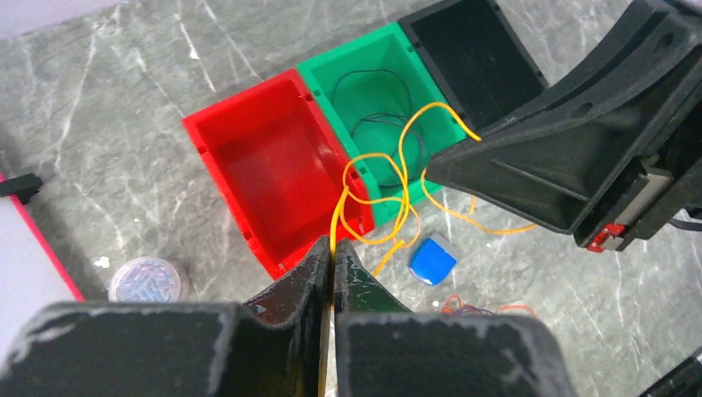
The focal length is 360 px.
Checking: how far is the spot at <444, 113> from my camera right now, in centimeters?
36.9 centimeters
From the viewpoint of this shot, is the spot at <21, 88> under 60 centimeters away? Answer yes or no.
yes
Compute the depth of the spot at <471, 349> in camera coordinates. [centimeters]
3.2 centimeters
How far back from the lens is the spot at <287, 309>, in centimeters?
7.5 centimeters
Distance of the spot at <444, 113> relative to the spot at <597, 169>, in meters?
0.218 meters
